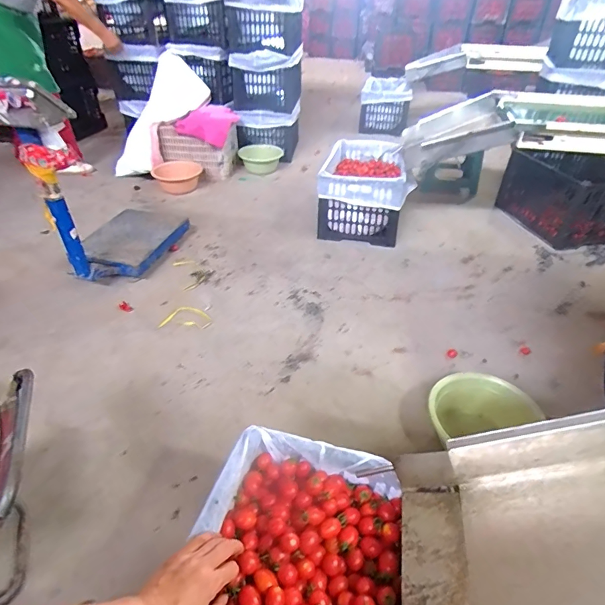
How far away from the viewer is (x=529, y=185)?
1.89m

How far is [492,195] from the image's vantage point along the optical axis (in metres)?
2.10

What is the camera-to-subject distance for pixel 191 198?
2095 mm

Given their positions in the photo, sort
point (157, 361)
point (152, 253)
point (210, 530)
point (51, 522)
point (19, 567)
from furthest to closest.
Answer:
point (152, 253) → point (157, 361) → point (51, 522) → point (19, 567) → point (210, 530)

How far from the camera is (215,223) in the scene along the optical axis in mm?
1920

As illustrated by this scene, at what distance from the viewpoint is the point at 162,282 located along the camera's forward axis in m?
1.52

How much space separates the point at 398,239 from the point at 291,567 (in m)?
1.40

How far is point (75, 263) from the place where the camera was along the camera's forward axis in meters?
1.36

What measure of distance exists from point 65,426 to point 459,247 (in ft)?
5.03

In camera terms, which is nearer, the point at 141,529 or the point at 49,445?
the point at 141,529

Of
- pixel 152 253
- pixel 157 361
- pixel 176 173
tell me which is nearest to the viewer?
pixel 157 361

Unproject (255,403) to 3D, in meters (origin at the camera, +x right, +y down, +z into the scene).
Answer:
(-0.126, 0.268, 1.088)

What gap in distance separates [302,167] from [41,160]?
1.54 metres

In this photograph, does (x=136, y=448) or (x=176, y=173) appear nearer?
(x=136, y=448)

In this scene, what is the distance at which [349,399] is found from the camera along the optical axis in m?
1.09

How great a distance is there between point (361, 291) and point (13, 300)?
122.9 cm

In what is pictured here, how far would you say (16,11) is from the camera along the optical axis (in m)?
1.80

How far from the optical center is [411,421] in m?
1.03

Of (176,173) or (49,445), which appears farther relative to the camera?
(176,173)

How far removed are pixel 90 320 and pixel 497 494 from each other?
125.1cm

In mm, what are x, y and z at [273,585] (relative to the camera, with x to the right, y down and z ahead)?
(-39, 383, 553)

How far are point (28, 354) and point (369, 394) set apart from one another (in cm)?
99.9

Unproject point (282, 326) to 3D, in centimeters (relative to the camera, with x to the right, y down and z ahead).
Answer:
(-6.4, 8.0, 133.2)
